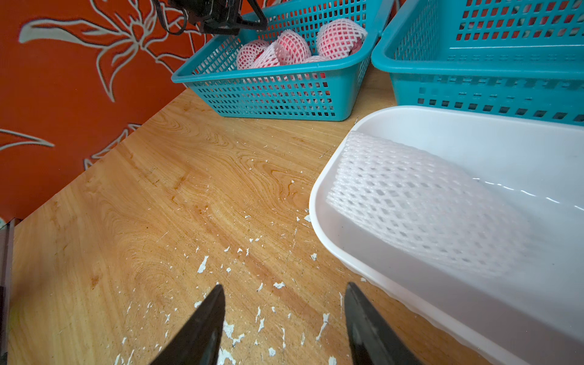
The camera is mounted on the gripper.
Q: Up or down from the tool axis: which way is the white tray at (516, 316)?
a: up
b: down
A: b
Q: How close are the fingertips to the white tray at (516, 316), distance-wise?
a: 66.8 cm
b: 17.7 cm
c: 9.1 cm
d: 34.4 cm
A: b
